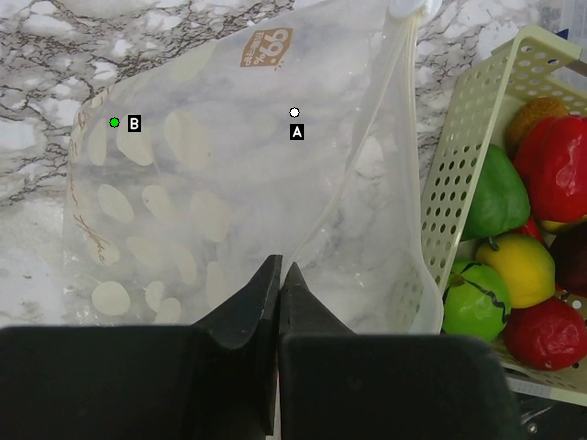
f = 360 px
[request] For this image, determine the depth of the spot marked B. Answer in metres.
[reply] 0.298
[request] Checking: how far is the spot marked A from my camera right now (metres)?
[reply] 0.330
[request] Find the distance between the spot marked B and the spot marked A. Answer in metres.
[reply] 0.155
